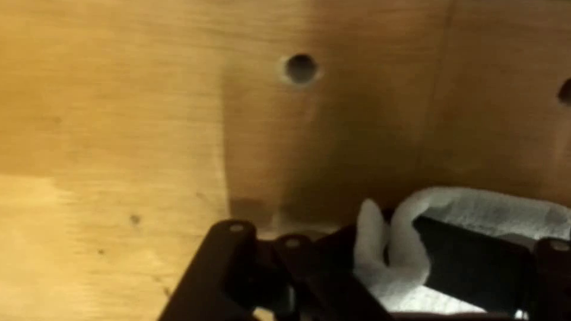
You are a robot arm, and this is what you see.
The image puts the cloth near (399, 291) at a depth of 113 mm.
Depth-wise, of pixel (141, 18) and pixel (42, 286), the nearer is pixel (141, 18).
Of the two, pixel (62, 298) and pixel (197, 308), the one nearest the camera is pixel (197, 308).
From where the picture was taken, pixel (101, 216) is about 158 mm away.
